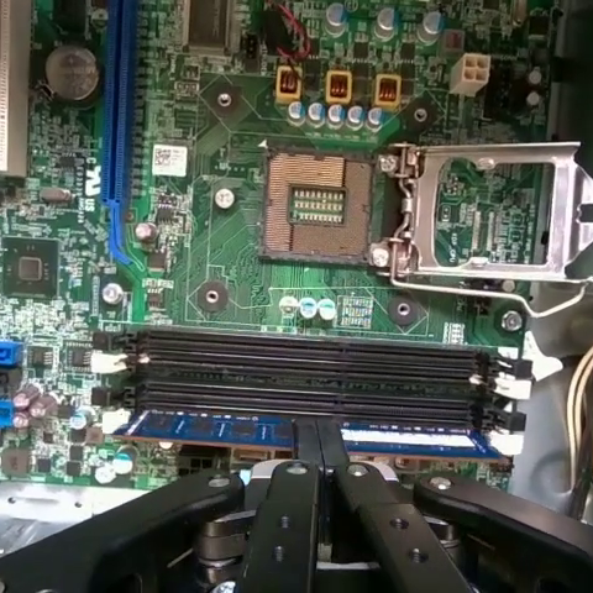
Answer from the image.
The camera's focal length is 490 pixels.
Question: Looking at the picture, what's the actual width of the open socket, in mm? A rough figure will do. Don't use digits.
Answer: Forty millimetres

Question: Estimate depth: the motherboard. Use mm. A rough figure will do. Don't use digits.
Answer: One hundred eighty-nine millimetres

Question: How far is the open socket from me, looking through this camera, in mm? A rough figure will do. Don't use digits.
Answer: One hundred eighty-six millimetres

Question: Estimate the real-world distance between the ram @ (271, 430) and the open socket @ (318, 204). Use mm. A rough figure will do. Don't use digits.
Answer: Eighty-six millimetres

